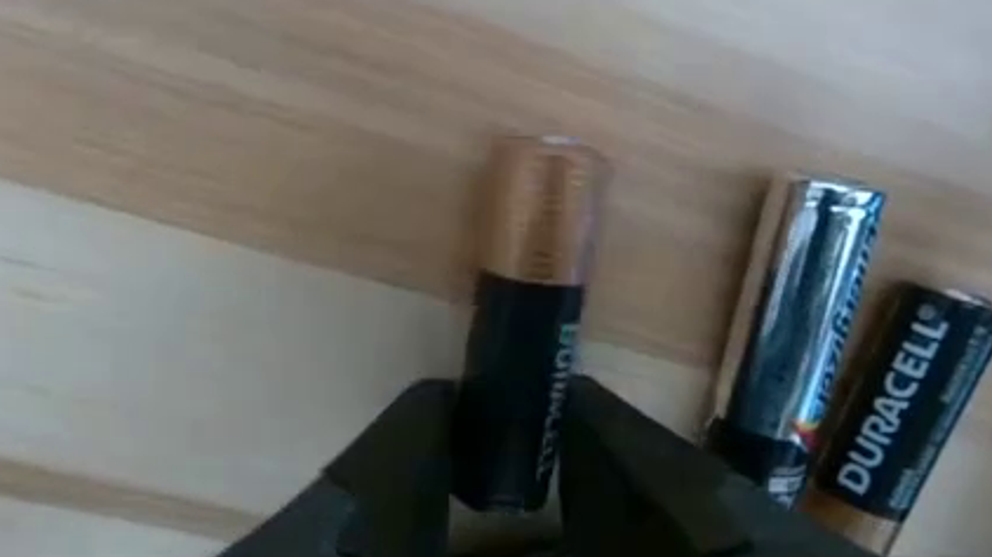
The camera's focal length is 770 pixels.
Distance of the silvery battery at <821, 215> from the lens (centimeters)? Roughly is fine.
9cm
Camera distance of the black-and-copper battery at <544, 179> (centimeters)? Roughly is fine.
9cm
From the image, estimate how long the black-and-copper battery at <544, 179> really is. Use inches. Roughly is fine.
2in
